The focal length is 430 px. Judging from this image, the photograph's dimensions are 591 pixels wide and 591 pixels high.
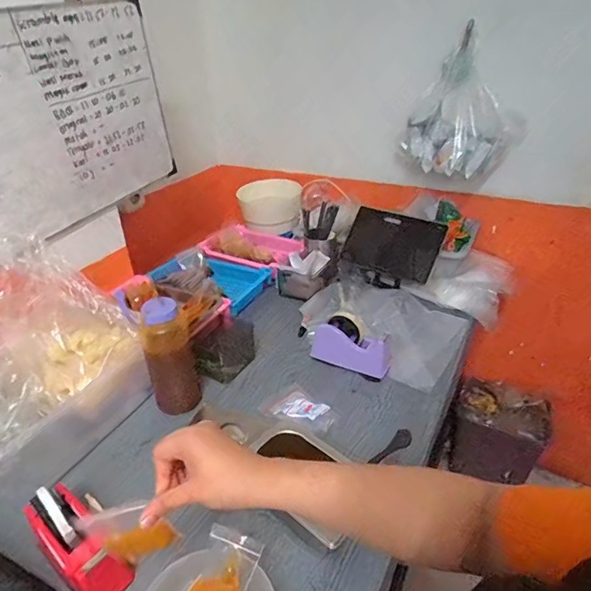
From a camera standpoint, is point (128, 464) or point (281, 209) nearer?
point (128, 464)

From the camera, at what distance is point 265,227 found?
1364 mm

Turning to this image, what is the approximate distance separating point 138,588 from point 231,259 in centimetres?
80.6

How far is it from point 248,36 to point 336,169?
1.807 feet

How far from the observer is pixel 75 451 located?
66.3 centimetres

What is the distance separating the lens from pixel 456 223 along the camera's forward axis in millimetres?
1057

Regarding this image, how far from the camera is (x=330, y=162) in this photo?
5.373 ft

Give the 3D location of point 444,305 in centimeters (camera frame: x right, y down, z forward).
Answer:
(36.8, 2.5, 105.0)

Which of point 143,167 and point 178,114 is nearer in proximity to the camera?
point 143,167

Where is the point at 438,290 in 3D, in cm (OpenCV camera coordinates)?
(35.3, -1.2, 105.2)

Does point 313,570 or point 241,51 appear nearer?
point 313,570

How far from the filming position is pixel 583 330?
1292 mm

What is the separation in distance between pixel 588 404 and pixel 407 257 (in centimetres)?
80.6

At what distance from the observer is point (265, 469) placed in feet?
1.232

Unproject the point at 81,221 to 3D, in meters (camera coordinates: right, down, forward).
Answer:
(-0.469, -0.162, 0.930)

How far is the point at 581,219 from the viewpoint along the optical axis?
111.8cm

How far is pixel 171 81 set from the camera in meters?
1.728

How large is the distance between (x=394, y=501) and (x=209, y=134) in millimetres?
1846

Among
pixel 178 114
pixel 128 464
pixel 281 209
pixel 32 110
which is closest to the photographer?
pixel 128 464

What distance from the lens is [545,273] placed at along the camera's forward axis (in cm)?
125.9

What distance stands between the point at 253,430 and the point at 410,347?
401mm

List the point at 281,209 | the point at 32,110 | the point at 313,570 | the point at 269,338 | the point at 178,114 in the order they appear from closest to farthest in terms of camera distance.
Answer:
the point at 313,570 < the point at 32,110 < the point at 269,338 < the point at 281,209 < the point at 178,114

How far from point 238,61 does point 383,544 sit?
63.23 inches
